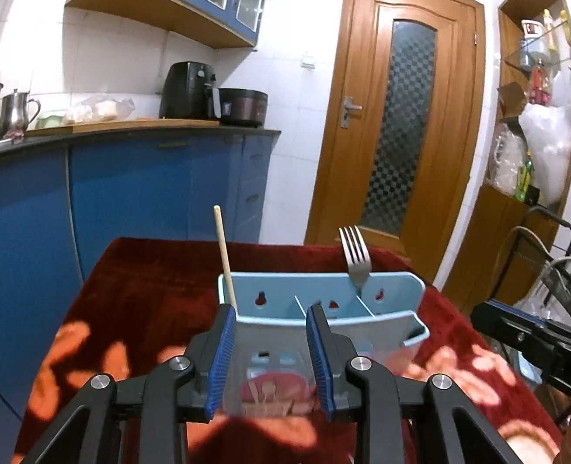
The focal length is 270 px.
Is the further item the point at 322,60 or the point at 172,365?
the point at 322,60

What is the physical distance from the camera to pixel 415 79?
120.0 centimetres

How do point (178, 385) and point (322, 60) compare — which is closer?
point (178, 385)

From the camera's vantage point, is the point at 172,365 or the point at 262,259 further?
the point at 262,259

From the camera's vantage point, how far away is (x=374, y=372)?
0.238 ft

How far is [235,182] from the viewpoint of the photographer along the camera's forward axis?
4.094 ft

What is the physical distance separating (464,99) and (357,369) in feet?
5.381

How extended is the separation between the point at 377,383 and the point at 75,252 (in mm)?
687

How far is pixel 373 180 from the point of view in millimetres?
1461

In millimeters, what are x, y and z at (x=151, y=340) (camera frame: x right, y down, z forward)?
(-142, 115, 246)

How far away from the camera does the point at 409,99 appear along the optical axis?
125.1 cm

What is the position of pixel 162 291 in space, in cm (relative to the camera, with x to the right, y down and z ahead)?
(-16.2, 7.8, 32.5)

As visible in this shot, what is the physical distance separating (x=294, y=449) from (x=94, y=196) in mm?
649

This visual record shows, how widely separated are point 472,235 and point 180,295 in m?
1.380

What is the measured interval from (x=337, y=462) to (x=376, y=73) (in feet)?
5.253

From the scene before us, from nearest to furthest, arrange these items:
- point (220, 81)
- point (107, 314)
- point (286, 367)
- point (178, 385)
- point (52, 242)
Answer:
point (178, 385)
point (286, 367)
point (107, 314)
point (52, 242)
point (220, 81)

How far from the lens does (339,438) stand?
0.584 ft

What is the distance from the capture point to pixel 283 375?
0.177m

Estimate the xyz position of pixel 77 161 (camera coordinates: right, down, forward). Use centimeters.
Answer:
(-45.6, -16.3, 45.1)

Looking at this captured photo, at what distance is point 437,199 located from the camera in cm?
135.8

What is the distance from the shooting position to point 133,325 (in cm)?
25.7

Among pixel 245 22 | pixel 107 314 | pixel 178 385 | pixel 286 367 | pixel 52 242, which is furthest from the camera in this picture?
pixel 245 22

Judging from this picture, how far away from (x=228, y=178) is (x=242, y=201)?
0.228 meters
